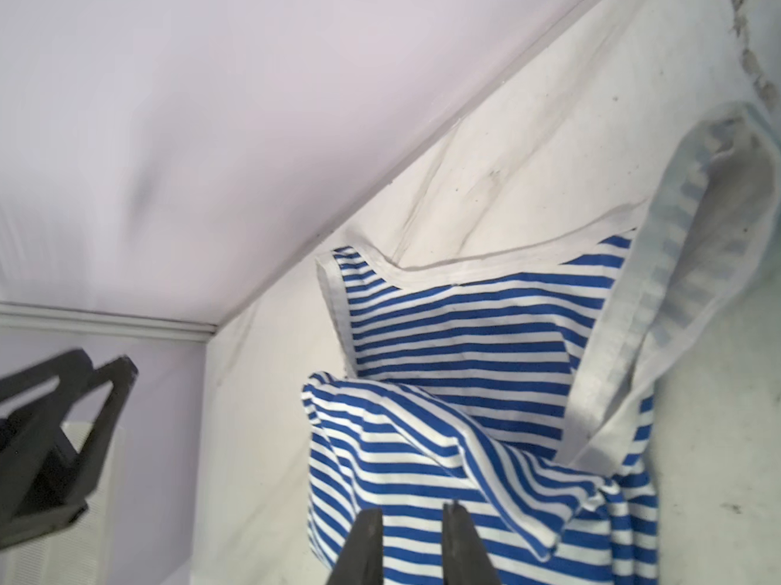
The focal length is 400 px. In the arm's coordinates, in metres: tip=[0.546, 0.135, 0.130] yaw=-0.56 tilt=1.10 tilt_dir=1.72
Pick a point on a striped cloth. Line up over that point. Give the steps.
Striped cloth: at (506, 357)
Spot straight below the gripper: (566, 501)
Error right in the picture: about -0.052 m
Error up in the picture: about 0.056 m
Picture right, in the arm's axes = (cos(yaw), sin(yaw)) = (cos(-0.56), sin(-0.56)) = (0.847, -0.531)
Picture up, in the arm's axes = (-sin(yaw), cos(yaw)) = (0.531, 0.847)
Move = error right * picture right + error up * picture up = -0.052 * (0.847, -0.531) + 0.056 * (0.531, 0.847) = (-0.014, 0.075) m
New position = tip + move = (0.546, 0.135) + (-0.014, 0.075) = (0.532, 0.210) m
Distance to move = sqrt((-0.014)^2 + 0.075^2) = 0.076 m
Lined up to begin with (within 0.02 m)? 0.076 >= 0.02, so no
